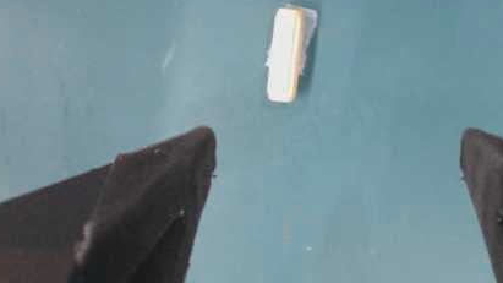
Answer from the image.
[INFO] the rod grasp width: 1 cm.
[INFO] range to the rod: 20 cm.
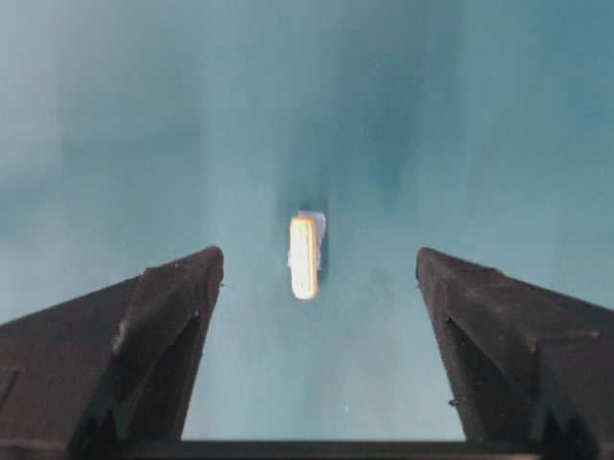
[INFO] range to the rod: 18 cm.
